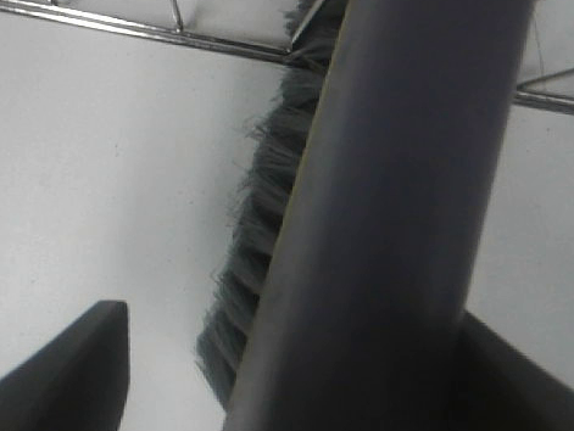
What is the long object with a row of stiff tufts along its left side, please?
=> A brush
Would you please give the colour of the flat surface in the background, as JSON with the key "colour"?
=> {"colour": "light grey"}
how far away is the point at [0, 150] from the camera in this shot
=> It's roughly 7 inches from the lens.
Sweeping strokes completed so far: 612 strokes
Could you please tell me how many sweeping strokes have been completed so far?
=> So far, 612 sweeping strokes have been completed.
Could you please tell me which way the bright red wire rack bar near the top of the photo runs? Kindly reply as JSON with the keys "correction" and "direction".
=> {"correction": "the wire bar is silvery metal, not bright red", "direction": "roughly from left to right, sloping slightly down to the right"}
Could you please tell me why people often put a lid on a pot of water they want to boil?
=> A lid keeps the heat in, so the water boils sooner.
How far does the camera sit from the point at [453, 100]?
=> The camera is 4 inches from the point at [453, 100].
